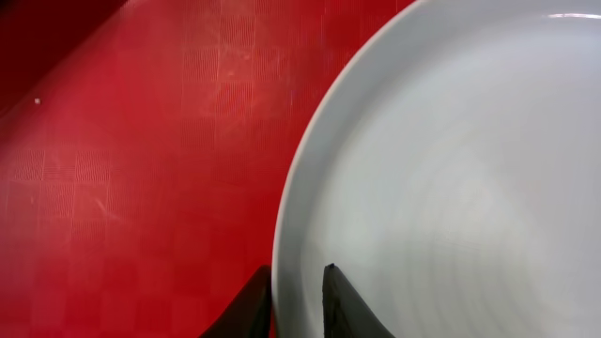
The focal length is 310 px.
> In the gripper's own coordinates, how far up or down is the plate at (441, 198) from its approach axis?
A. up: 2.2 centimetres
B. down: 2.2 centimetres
A.
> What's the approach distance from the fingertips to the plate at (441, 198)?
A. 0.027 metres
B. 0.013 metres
B.
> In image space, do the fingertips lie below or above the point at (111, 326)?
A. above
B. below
A.
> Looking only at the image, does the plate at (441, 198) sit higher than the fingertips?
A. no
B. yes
B.
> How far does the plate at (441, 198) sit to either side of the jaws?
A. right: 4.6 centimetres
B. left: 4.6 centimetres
A.
